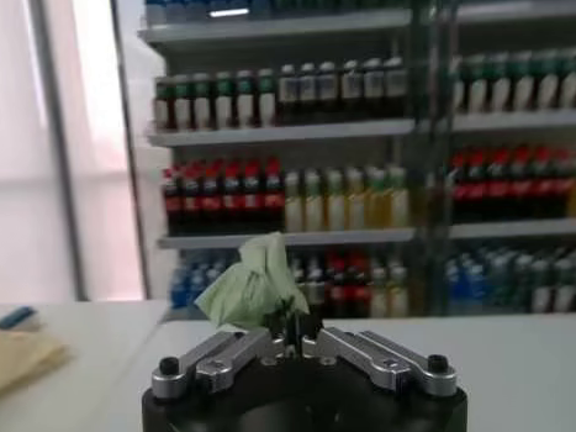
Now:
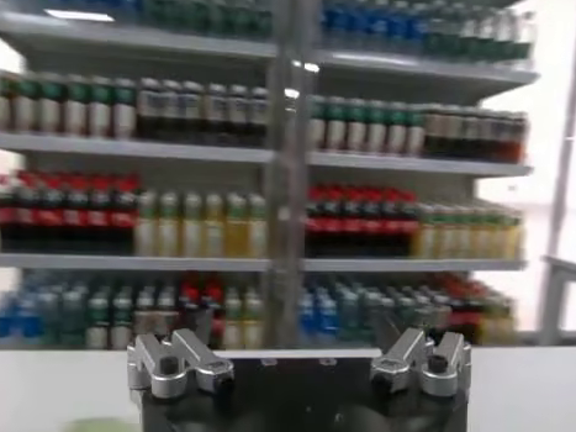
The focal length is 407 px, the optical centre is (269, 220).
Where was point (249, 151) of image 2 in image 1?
[387, 123]
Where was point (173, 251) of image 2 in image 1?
[319, 226]
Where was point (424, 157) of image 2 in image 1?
out of view
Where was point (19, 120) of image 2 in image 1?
[177, 119]
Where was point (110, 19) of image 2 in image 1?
[248, 13]
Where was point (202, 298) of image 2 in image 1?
[348, 268]
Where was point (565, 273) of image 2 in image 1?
out of view
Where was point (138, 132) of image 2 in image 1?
[280, 118]
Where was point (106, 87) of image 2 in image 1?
[248, 79]
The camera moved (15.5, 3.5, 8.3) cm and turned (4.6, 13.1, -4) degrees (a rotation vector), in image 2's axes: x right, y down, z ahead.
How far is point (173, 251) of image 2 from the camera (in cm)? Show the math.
Same point in image 1: (319, 226)
Lens distortion: small
With the camera's turn undone = (319, 226) rotated by (-4.6, -13.1, 4) degrees = (224, 259)
Parallax in x = 224 − 173 = 51 px
Pixels from centre = 224 − 269 = -45 px
Depth = (focal length × move right − pixels from centre × move ahead) / parallax = (407 × 15.5 − (-45) × 8.3) / 51 = (6308.5 − (-373.5)) / 51 = 6682 / 51 = 131.0 cm
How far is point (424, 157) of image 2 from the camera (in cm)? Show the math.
Same point in image 1: out of view, so can't triangulate
Depth ≈ 145.6 cm
